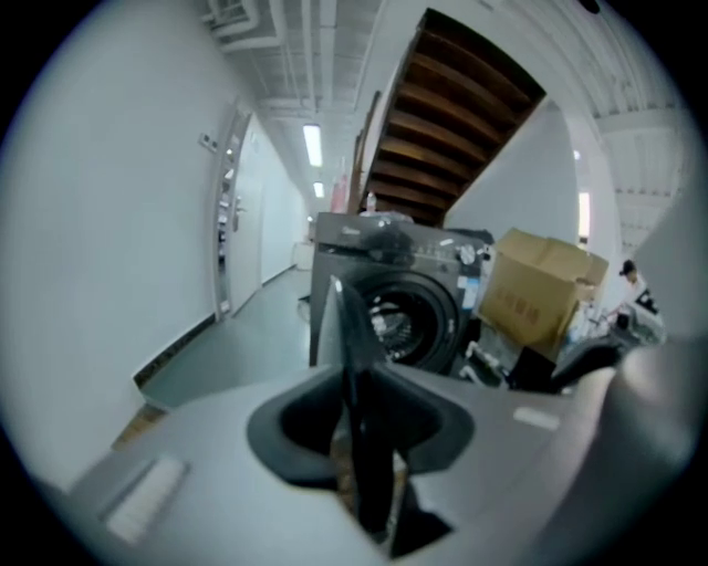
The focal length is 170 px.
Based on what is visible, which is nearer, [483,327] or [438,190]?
[483,327]

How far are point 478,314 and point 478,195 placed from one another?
1568mm

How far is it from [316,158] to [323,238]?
285.7 cm

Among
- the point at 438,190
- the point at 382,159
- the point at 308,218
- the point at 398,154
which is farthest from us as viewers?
the point at 308,218

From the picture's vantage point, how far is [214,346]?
0.96 meters

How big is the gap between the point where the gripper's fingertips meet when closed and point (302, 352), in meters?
1.24

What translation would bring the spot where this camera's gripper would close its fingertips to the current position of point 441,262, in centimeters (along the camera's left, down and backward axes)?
(-26.5, -12.0, -38.0)

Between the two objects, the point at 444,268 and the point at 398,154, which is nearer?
the point at 444,268

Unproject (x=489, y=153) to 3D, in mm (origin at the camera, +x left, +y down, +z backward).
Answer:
(-1443, -1412, -1221)

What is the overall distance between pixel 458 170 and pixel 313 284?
207.1 cm

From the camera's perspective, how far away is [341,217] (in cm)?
46.1

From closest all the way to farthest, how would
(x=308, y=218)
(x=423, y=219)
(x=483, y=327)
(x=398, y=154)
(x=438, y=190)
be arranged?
1. (x=483, y=327)
2. (x=398, y=154)
3. (x=438, y=190)
4. (x=423, y=219)
5. (x=308, y=218)

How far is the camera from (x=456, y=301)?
52.6 centimetres

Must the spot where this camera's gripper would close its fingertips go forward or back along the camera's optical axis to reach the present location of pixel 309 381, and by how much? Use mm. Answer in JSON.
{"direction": "back", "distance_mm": 33}

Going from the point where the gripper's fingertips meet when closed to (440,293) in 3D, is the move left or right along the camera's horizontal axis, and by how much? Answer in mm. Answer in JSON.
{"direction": "right", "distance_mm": 276}

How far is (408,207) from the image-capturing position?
7.103ft

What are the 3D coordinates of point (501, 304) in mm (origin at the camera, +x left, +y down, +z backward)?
(-892, 128, -823)

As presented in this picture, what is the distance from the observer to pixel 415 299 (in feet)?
1.73

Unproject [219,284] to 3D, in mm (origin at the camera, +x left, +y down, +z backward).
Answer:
(1245, 9, -1280)

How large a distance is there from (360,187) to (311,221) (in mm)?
2907

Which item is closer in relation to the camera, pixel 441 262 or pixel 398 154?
pixel 441 262

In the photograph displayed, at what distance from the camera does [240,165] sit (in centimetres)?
113.6

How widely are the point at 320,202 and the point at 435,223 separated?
320.2 centimetres

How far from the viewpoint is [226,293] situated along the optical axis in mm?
1375

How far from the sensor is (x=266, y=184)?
1898 mm

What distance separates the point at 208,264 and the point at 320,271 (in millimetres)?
1320

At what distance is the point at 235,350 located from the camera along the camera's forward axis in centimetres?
100.3
